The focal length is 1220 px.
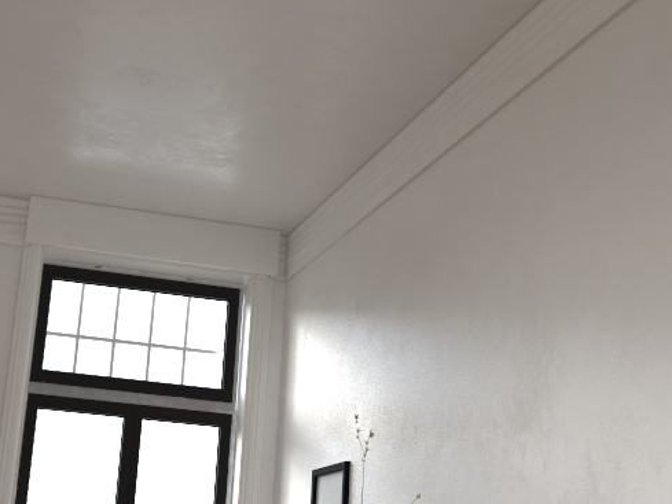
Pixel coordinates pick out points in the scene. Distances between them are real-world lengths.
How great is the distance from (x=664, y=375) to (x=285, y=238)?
5.06 metres

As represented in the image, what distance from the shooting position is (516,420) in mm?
5184

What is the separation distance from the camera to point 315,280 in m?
8.26

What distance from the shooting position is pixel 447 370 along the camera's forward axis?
5937 mm

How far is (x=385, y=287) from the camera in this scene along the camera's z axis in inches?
273

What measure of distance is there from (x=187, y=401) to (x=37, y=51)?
11.2 ft

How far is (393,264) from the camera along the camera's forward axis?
684 centimetres

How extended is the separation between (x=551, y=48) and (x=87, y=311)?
457 centimetres

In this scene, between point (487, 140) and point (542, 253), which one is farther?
point (487, 140)

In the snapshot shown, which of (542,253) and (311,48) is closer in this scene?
(542,253)

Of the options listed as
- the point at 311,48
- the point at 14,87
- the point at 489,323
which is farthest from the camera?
the point at 14,87

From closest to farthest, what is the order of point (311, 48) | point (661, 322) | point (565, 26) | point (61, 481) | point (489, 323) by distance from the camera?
point (661, 322)
point (565, 26)
point (489, 323)
point (311, 48)
point (61, 481)

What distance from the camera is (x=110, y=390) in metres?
8.61

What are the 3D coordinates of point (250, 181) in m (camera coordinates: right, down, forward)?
(-0.56, -0.46, 7.91)

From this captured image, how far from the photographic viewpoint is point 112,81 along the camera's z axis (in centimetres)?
644

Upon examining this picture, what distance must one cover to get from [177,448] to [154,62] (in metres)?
3.44

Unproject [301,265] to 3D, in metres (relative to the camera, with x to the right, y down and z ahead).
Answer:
(-0.24, 0.10, 8.56)

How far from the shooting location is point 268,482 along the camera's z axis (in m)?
8.54

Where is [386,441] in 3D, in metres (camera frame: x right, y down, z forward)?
(0.27, 1.01, 6.58)

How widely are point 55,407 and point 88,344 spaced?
516 mm

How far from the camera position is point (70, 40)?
235 inches

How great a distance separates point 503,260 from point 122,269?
4.07m

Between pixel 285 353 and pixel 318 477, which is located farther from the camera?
pixel 285 353
